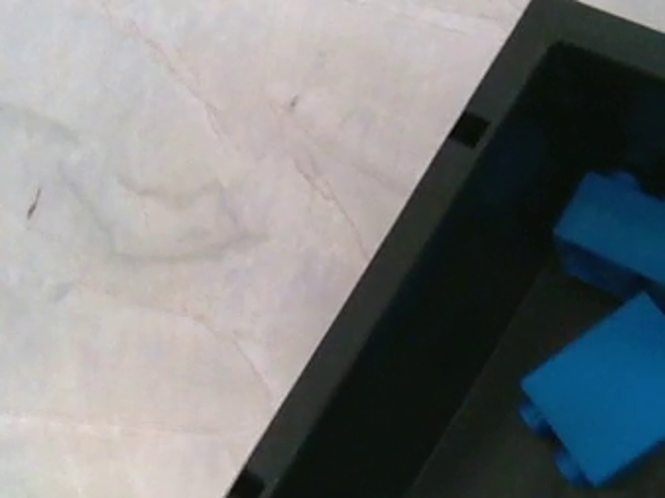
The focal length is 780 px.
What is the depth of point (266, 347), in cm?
25.9
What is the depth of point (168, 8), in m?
0.301
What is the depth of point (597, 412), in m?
0.187
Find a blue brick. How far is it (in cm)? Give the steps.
Location: (628, 382)
Edge pixels: (576, 339), (654, 445)
Size in the image = sqrt((654 - 576)**2 + (445 - 339)**2) = 132 px
Physical size ~ 3.2 cm
Depth = focal length * physical size / size in the image = 780 * 3.2 / 132 = 18.9 cm
